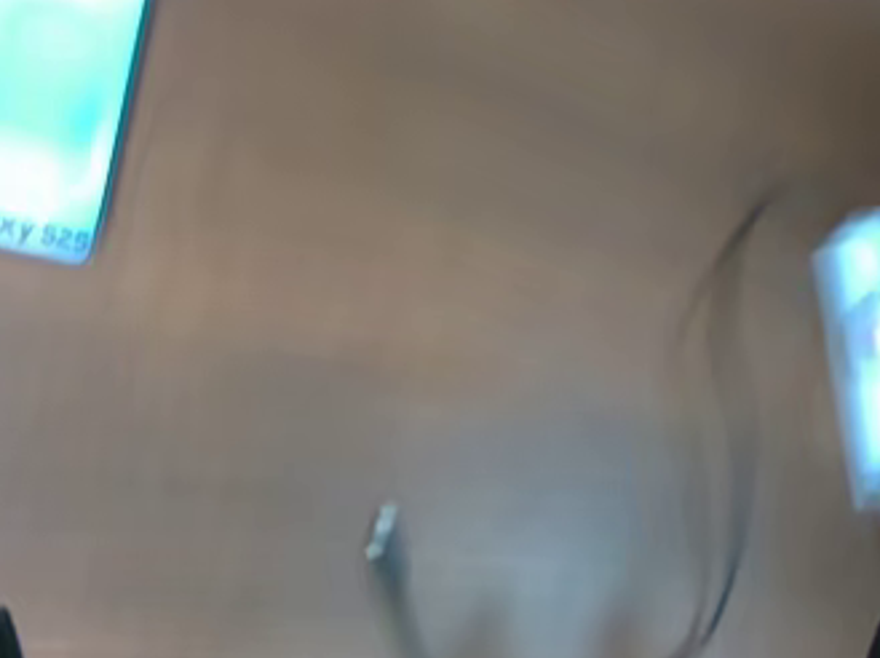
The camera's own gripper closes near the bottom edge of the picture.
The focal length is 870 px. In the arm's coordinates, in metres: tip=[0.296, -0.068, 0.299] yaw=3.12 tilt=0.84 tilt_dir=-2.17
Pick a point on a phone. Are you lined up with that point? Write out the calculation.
Phone: at (17, 159)
Spot straight below the gripper: (58, 567)
Gap right in the picture ≈ -0.035 m
Gap up in the picture ≈ 0.170 m
Picture right, in the arm's axes = (cos(yaw), sin(yaw)) = (cos(3.12), sin(3.12)) = (-1.000, 0.022)
Picture up, in the arm's axes = (-sin(yaw), cos(yaw)) = (-0.022, -1.000)
Move = gap right × picture right + gap up × picture up = -0.035 × (-1.000, 0.022) + 0.170 × (-0.022, -1.000) = (0.031, -0.171) m
New position = tip + move = (0.296, -0.068) + (0.031, -0.171) = (0.327, -0.239) m
Length of the move = √(0.031² + (-0.171)²) = 0.174 m
Lined up (within 0.02 m)? 0.174 ≥ 0.02, so no
